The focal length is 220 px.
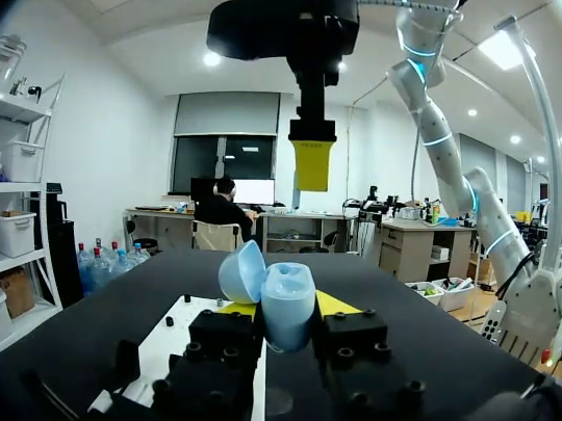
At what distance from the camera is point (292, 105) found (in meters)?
2.805

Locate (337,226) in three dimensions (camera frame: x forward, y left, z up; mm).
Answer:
(2590, -685, -189)

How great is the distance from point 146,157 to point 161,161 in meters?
0.253

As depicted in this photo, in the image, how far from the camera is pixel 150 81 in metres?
2.254

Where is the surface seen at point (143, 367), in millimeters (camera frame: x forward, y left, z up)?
(157, 152, -171)

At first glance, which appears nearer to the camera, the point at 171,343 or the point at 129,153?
the point at 171,343

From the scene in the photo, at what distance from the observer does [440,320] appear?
0.863ft

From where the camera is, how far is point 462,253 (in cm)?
157.4

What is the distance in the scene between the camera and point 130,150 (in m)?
2.249

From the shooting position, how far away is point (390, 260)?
1711mm

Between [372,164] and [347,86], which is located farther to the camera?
[372,164]

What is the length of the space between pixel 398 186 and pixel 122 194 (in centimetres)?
356.7

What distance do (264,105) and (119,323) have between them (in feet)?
10.067

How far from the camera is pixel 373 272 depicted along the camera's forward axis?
0.537 meters

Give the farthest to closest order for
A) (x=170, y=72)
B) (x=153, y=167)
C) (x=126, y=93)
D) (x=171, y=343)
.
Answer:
(x=153, y=167) > (x=170, y=72) > (x=126, y=93) > (x=171, y=343)

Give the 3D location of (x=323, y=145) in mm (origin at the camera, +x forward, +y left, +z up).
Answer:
(120, -24, 38)

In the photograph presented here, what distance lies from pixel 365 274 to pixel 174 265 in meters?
0.504

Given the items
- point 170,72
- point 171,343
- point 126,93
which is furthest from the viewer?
point 170,72

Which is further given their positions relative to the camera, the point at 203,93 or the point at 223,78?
the point at 203,93

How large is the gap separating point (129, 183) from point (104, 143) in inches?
26.62

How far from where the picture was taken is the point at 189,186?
116.09 inches

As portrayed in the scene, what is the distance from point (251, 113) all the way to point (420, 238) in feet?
8.456

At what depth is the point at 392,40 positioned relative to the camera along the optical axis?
137.4 cm
